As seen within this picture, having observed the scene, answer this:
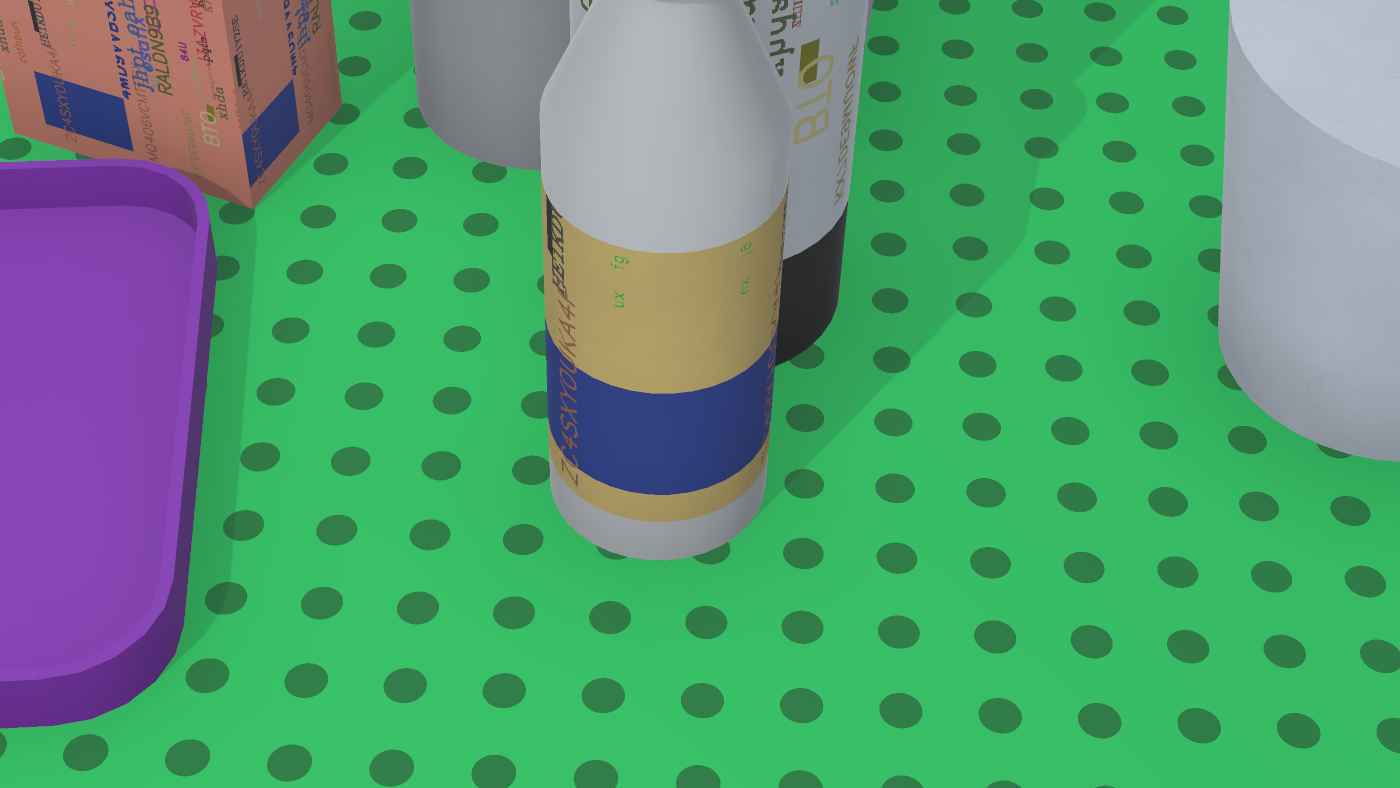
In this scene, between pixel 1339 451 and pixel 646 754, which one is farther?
pixel 1339 451

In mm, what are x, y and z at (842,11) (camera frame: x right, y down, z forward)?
(35, -93, 545)

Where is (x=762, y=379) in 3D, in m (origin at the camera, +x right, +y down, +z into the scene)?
(0.015, -0.004, 0.544)

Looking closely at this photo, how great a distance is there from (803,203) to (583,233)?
0.323ft

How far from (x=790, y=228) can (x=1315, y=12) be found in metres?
0.142

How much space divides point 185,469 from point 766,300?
15.6cm

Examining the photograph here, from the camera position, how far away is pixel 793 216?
58.2 cm

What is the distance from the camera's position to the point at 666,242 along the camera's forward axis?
0.493 metres

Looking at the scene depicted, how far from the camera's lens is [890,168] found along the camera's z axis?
2.234ft

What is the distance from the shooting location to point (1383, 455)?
0.600 metres

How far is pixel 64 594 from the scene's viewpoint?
55.4 cm

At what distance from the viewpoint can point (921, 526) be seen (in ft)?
1.907

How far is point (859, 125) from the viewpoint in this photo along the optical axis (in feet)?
2.280

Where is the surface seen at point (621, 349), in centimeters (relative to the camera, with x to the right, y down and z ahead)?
(-1.8, -1.0, 51.9)

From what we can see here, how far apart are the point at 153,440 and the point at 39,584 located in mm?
53

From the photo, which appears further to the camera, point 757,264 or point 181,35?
point 181,35

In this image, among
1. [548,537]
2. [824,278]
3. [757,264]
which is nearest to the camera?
[757,264]

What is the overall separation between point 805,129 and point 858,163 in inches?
4.78

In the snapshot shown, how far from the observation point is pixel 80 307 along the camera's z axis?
0.625 meters

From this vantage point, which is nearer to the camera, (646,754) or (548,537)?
(646,754)

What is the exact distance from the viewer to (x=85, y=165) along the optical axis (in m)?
0.644

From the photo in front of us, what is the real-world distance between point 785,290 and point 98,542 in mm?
190

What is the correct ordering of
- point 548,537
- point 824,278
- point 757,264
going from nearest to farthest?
point 757,264 < point 548,537 < point 824,278
